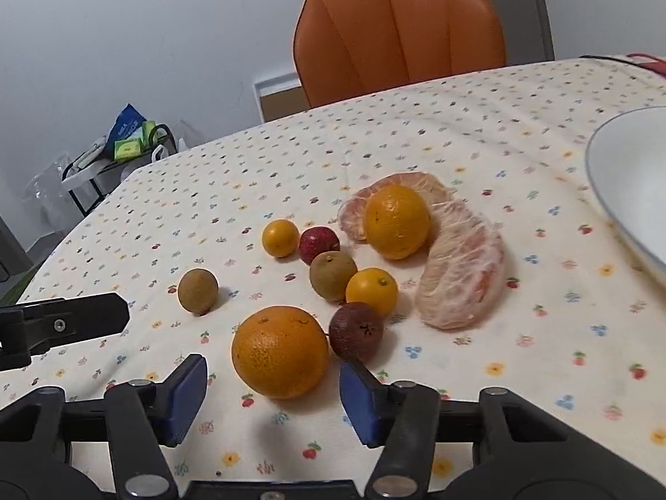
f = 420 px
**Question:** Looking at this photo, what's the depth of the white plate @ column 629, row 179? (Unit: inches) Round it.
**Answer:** about 7 in

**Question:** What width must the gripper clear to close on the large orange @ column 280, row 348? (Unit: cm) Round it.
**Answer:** about 4 cm

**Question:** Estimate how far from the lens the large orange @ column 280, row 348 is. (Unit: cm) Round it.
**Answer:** about 17 cm

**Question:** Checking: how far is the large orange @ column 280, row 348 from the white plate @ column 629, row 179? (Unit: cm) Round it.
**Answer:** about 22 cm

